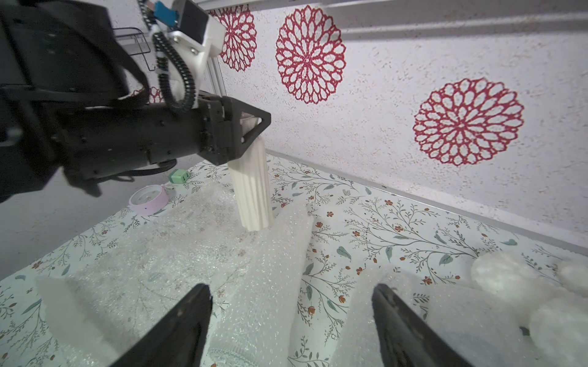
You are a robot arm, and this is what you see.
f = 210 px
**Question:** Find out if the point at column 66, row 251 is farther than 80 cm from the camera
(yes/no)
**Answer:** No

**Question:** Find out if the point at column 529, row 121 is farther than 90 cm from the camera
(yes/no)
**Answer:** No

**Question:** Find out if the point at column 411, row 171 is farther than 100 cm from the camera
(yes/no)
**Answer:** No

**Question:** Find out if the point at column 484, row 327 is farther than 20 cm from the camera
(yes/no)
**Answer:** Yes

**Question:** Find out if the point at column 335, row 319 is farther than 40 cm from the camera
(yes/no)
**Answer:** No

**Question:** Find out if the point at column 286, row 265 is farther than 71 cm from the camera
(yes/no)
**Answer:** No

